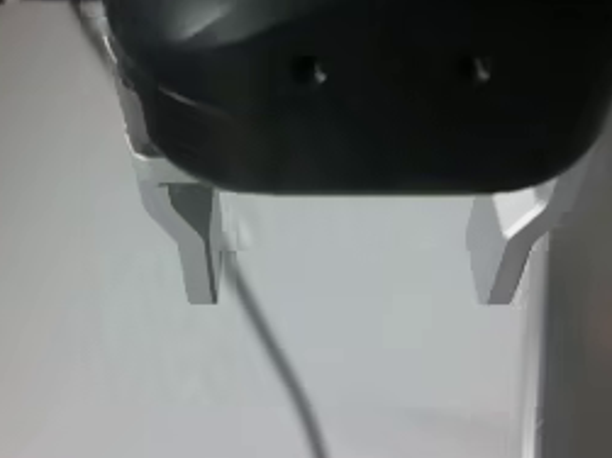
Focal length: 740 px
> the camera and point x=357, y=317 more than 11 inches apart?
yes
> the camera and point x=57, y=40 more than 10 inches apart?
yes
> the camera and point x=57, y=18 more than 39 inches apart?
no
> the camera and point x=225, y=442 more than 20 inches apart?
no
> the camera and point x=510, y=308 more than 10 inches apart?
yes
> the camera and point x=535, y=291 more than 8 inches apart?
yes
